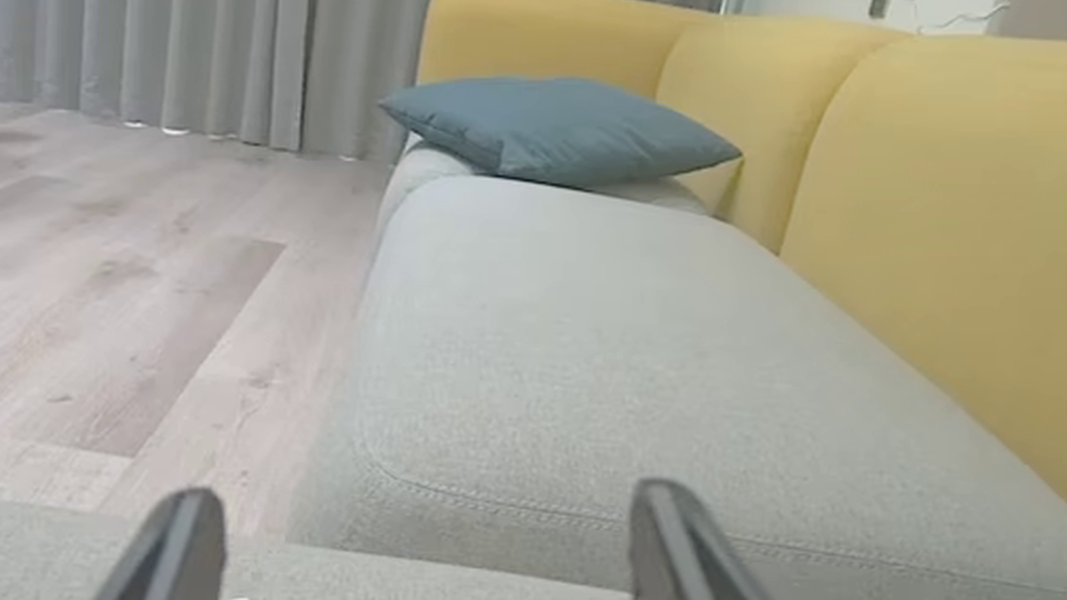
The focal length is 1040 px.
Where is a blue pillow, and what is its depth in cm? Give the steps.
Position in the image: (565, 132)
Edges: (405, 127), (720, 137)
Size in the image = √((720 − 405)² + (137 − 127)²) = 315 px
True size ≈ 54.8 cm
Depth = focal length × true size / size in the image = 1040 × 54.8 / 315 = 180.9 cm
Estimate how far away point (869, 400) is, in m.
0.832
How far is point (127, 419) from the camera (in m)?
1.427
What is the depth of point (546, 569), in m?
0.626
